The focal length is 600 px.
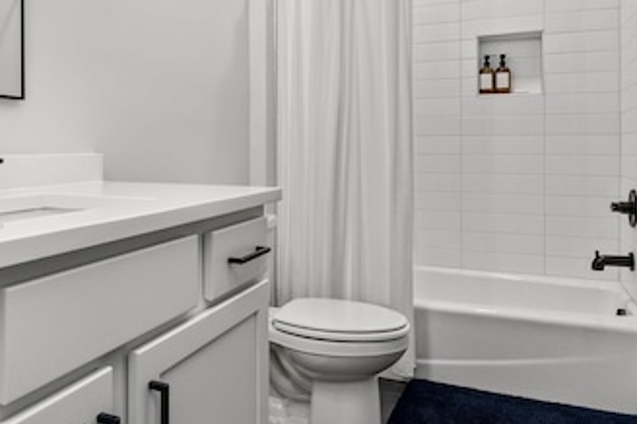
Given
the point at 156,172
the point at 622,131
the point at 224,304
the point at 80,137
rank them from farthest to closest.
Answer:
the point at 622,131 > the point at 156,172 > the point at 80,137 > the point at 224,304

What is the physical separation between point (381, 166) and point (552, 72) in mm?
1214

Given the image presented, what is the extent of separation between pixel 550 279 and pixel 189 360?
2.36m

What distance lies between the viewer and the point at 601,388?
7.76 ft

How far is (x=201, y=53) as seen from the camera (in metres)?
2.12

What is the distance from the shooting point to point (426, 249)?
3.30 meters

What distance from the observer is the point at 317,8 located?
7.75ft

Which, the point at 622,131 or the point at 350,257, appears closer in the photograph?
the point at 350,257

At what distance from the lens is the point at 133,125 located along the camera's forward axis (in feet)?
5.76

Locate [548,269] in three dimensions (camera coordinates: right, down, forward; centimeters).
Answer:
(111, 27, 309)

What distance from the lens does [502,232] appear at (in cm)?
316

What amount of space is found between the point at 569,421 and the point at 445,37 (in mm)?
1864

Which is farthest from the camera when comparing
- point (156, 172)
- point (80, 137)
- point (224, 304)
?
point (156, 172)

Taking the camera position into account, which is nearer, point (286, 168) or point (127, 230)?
point (127, 230)

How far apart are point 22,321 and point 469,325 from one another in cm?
206

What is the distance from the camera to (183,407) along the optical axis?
1.10 m

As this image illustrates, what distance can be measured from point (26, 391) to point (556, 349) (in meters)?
2.09

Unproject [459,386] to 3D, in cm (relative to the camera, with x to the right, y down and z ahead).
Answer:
(55, 68, 255)

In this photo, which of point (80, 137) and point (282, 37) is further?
point (282, 37)

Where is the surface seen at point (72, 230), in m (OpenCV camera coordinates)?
(-0.33, 0.02, 0.78)

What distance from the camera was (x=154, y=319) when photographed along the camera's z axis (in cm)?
101

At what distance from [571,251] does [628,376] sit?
0.84 m

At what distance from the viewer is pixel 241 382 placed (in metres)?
1.32
